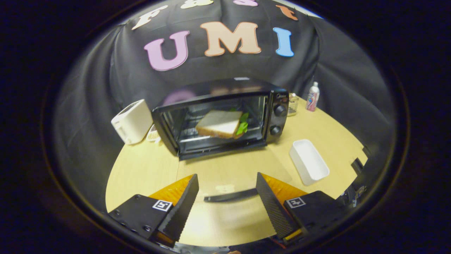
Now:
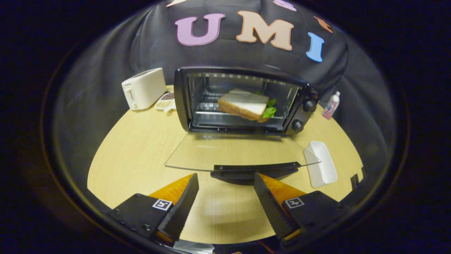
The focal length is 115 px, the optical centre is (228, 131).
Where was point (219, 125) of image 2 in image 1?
[203, 148]
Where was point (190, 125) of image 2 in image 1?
[178, 153]
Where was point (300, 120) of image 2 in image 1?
[277, 125]
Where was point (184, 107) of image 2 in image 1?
[168, 139]
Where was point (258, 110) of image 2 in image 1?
[231, 129]
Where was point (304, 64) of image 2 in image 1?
[276, 63]
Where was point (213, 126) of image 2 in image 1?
[198, 149]
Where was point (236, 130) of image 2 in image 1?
[219, 149]
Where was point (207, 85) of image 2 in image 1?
[188, 110]
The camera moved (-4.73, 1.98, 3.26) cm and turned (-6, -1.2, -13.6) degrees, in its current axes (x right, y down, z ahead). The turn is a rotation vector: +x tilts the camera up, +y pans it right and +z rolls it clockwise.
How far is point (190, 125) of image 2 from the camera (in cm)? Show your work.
Same point in image 1: (178, 153)
Lens distortion: too large to triangulate
Depth: about 26.9 cm
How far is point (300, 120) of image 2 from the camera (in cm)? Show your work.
Same point in image 1: (277, 125)
Lens distortion: too large to triangulate
Depth: about 27.5 cm
